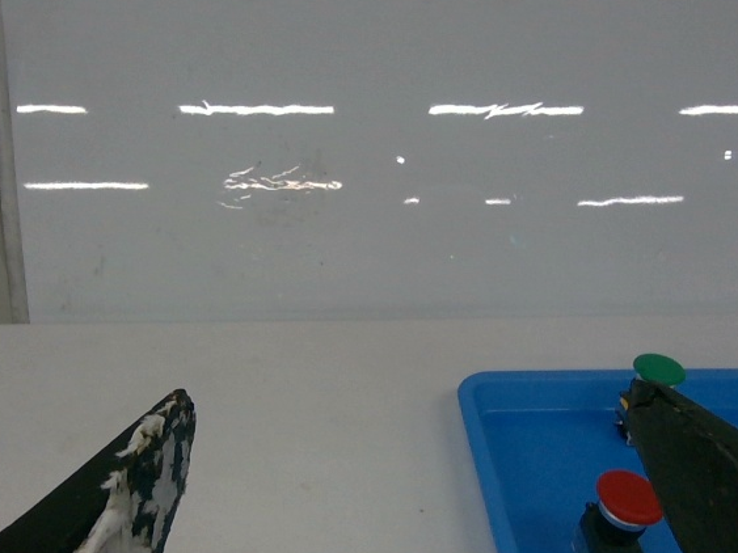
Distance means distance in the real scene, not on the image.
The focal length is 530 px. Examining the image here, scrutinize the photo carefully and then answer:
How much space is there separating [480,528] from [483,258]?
0.344 metres

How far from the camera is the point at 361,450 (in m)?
0.452

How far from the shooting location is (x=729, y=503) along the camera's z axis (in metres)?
0.077

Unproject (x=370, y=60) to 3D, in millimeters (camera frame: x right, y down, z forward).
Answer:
(2, -239, 595)

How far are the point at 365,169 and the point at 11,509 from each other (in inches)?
18.07

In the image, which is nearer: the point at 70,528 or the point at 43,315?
the point at 70,528

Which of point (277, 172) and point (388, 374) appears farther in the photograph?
point (277, 172)

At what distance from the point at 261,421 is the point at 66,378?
22.0 cm

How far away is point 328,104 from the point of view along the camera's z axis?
0.603 meters

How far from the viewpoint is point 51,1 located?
571mm

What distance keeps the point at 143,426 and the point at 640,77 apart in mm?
687

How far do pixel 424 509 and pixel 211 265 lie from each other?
15.07 inches

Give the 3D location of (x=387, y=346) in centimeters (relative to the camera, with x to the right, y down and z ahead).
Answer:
(2.0, 7.8, 58.5)

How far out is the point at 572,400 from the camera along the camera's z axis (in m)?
0.489

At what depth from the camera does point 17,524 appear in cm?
6.6

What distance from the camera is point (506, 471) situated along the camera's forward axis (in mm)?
423

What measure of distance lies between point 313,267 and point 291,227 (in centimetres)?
5.6

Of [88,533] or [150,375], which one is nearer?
[88,533]

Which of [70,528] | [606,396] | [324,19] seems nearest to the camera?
[70,528]

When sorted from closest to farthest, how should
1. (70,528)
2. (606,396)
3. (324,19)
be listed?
(70,528) < (606,396) < (324,19)

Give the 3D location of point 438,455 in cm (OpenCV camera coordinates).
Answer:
(5.9, 15.1, 44.5)

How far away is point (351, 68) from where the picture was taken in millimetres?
596

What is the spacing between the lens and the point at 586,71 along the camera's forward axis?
61.2 cm
